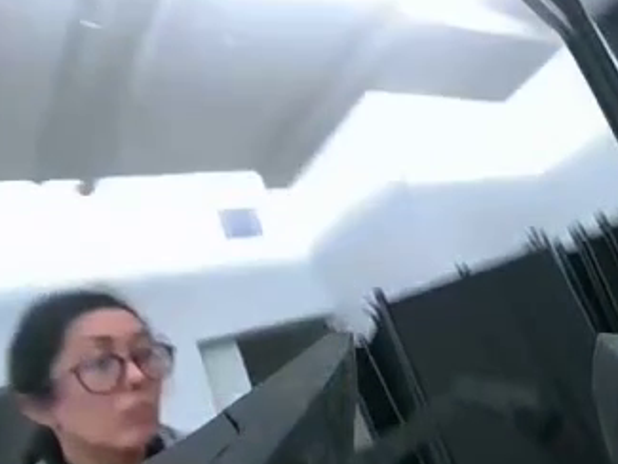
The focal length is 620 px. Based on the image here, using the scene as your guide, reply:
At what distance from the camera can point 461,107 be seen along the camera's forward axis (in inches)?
148.00

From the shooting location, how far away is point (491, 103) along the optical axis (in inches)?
151.01

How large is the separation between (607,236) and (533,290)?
50.8 cm

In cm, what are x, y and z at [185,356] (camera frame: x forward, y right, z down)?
(343.6, -63.3, 66.4)

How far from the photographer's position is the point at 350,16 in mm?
3143

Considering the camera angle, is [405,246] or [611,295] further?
[405,246]

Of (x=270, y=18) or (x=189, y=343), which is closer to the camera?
(x=270, y=18)

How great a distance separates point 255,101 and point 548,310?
2026mm

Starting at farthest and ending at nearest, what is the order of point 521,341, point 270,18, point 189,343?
1. point 189,343
2. point 270,18
3. point 521,341

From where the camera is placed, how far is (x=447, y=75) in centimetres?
355.9

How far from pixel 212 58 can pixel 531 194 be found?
1.95 meters

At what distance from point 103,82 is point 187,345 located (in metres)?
1.38

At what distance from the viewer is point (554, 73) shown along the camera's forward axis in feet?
11.36

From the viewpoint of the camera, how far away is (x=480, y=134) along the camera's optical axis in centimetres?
371.0

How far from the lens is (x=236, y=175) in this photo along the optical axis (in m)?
4.15

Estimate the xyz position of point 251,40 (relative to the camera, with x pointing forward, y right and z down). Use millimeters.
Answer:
(3107, -256, -920)

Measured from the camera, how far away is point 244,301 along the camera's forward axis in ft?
12.22
